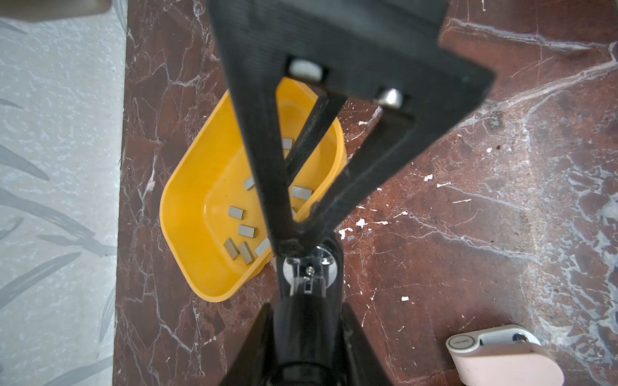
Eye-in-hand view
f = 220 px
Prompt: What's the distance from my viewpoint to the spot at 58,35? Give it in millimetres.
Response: roughly 415 millimetres

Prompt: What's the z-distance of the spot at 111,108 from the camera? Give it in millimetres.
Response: roughly 480 millimetres

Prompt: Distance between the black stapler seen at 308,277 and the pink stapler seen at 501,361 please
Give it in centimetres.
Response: roughly 18.1 centimetres

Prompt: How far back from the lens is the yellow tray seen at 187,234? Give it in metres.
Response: roughly 0.299 metres

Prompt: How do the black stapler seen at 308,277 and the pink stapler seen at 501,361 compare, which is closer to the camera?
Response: the black stapler

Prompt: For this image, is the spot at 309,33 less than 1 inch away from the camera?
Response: no

